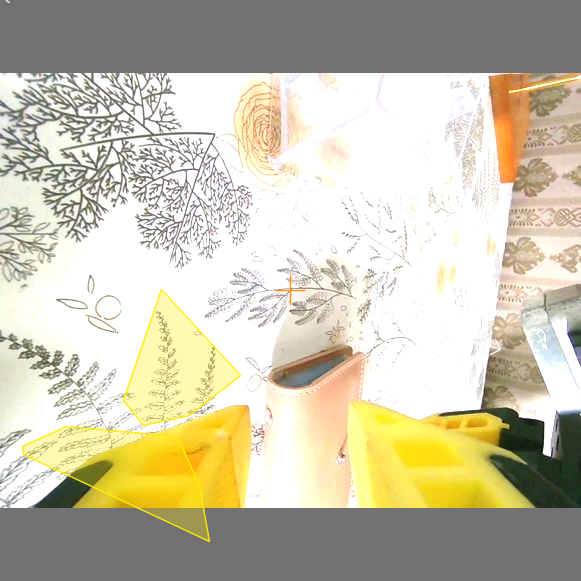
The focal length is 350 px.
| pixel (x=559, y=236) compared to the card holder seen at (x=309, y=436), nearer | the card holder seen at (x=309, y=436) |
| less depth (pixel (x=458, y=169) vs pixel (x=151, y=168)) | pixel (x=151, y=168) |
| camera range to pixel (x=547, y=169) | 61.8cm |
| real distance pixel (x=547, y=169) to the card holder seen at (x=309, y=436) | 69.7cm |
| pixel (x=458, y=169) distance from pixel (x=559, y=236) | 39.4cm |
